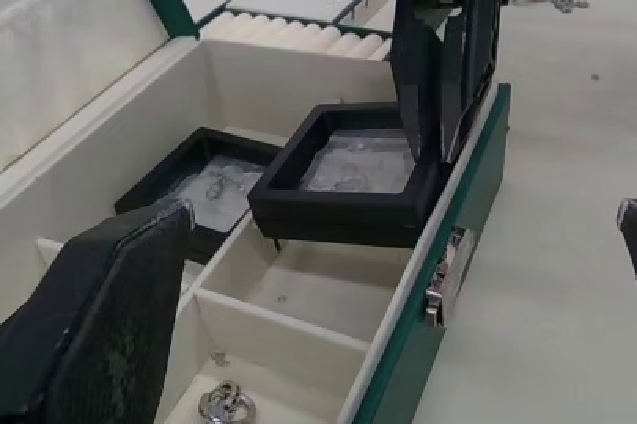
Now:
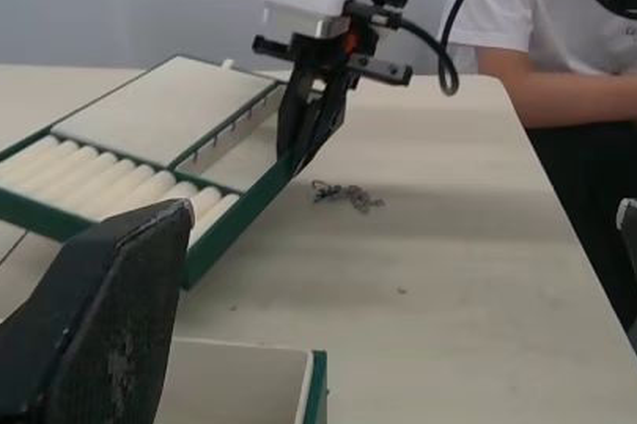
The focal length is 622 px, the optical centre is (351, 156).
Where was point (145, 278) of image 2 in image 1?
on the gripper
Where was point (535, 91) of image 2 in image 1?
out of view
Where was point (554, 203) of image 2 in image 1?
out of view
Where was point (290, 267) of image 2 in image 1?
hidden
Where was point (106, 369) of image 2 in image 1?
on the gripper
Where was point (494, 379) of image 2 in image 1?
out of view
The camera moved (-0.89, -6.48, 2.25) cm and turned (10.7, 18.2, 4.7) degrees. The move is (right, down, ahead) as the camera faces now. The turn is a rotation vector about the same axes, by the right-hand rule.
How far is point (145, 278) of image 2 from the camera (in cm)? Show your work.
Same point in image 1: it moves with the camera, so can't triangulate
Estimated depth ≈ 7.9 cm
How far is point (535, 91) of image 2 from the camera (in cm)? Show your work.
Same point in image 1: out of view, so can't triangulate
Estimated depth ≈ 86.5 cm
